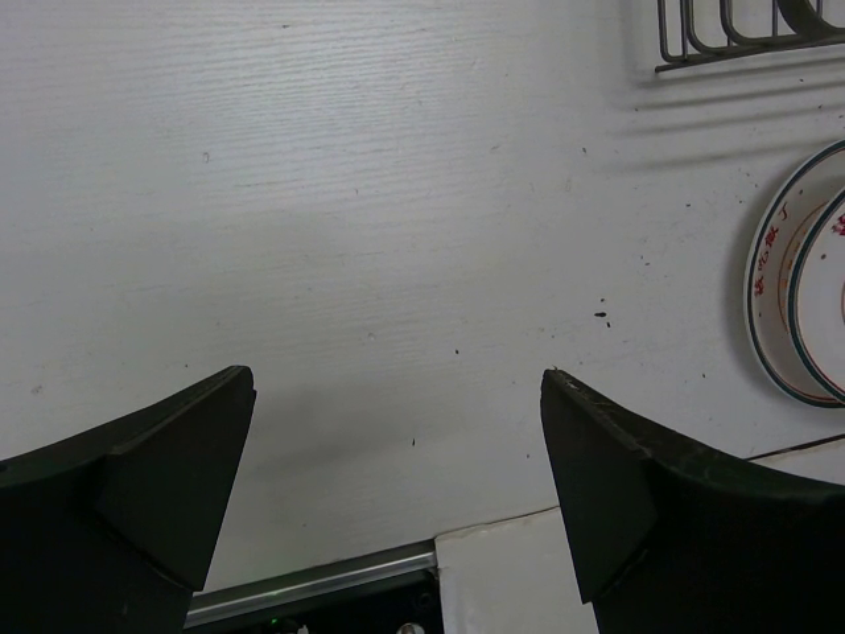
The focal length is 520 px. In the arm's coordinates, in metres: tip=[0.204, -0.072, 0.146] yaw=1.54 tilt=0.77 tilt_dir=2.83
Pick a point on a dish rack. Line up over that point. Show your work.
Dish rack: pixel (799, 25)
Where the gripper would land: (340, 316)
Error right in the picture ≈ 0.281 m
Error up in the picture ≈ 0.170 m
Picture right, in the arm's axes = (cos(yaw), sin(yaw)) = (cos(1.54), sin(1.54)) = (0.031, 1.000)
Picture up, in the arm's axes = (-sin(yaw), cos(yaw)) = (-1.000, 0.031)
Move = error right × picture right + error up × picture up = 0.281 × (0.031, 1.000) + 0.170 × (-1.000, 0.031) = (-0.161, 0.286) m
Goal = tip + move = (0.204, -0.072) + (-0.161, 0.286) = (0.043, 0.214) m
Length of the move = √((-0.161)² + 0.286²) = 0.328 m
Already lined up (within 0.02 m)? 0.328 ≥ 0.02, so no
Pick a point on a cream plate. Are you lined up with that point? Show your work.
Cream plate: pixel (816, 181)
Where the gripper would land: (340, 316)
Error right in the picture ≈ 0.302 m
Error up in the picture ≈ 0.077 m
Picture right, in the arm's axes = (cos(yaw), sin(yaw)) = (cos(1.54), sin(1.54)) = (0.031, 1.000)
Picture up, in the arm's axes = (-sin(yaw), cos(yaw)) = (-1.000, 0.031)
Move = error right × picture right + error up × picture up = 0.302 × (0.031, 1.000) + 0.077 × (-1.000, 0.031) = (-0.068, 0.304) m
Goal = tip + move = (0.204, -0.072) + (-0.068, 0.304) = (0.136, 0.232) m
Length of the move = √((-0.068)² + 0.304²) = 0.312 m
Lined up (within 0.02 m)? 0.312 ≥ 0.02, so no
